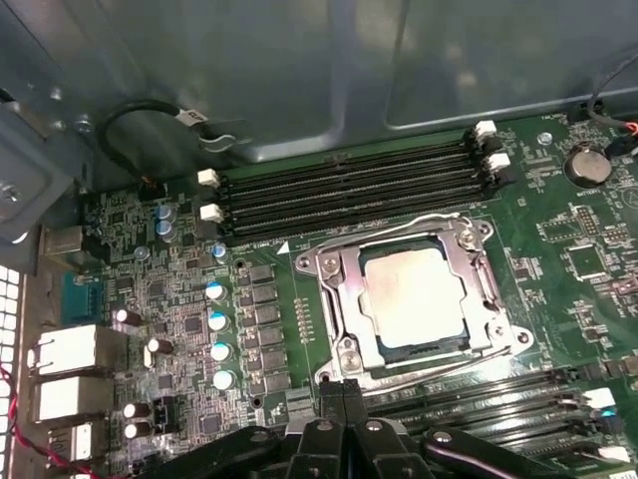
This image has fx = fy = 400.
Q: whats closer to the camera the spot at pixel (38, 154) or the spot at pixel (59, 252)
A: the spot at pixel (38, 154)
Q: whats closer to the camera the spot at pixel (476, 57) or the spot at pixel (338, 464)
A: the spot at pixel (338, 464)
Q: how about the cpu cover at (338, 300), is it farther than 400 mm from the camera
True or false?
A: false
Q: I want to know how far the spot at pixel (469, 298) is from the camera. Report lengths in mm.
A: 185 mm
Q: distance from camera to the spot at pixel (388, 349)? Report lengths in mm.
A: 180 mm
Q: what is distance of the spot at pixel (157, 252) to the camera
Report lengths in mm.
A: 205 mm
Q: Between the spot at pixel (59, 252) and the cpu cover at (338, 300), what's the distance? Report lengths in mm.
A: 130 mm
